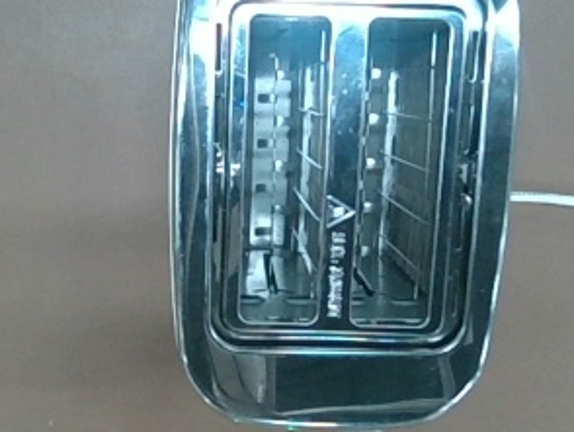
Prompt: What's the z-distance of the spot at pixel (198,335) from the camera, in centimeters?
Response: Approximately 34.9 centimeters.

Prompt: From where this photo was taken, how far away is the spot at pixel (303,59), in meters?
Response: The camera is 0.413 meters from the spot at pixel (303,59).

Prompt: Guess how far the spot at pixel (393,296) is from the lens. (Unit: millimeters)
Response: About 399 millimeters.

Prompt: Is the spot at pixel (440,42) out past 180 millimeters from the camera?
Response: Yep.

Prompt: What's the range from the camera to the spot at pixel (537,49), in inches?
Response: Maybe 20.6 inches.

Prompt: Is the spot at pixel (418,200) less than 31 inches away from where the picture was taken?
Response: Yep.

